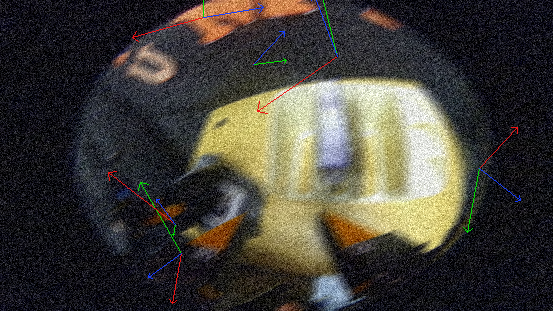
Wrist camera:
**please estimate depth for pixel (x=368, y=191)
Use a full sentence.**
The distance from the camera to pixel (x=368, y=191) is 272 mm.

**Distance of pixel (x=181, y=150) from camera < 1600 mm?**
yes

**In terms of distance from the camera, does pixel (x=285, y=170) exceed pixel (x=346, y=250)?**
yes

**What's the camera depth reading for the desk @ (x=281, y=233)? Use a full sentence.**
Looking through the camera, the desk @ (x=281, y=233) is about 333 mm away.

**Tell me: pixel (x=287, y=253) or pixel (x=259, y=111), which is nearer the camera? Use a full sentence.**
Of pixel (x=287, y=253) and pixel (x=259, y=111), the lower depth value goes to pixel (x=287, y=253).

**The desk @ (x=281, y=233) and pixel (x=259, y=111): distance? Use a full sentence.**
The direct distance between the desk @ (x=281, y=233) and pixel (x=259, y=111) works out to 510 mm.

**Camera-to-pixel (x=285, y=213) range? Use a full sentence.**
Pixel (x=285, y=213) lies at roughly 352 mm from the camera.

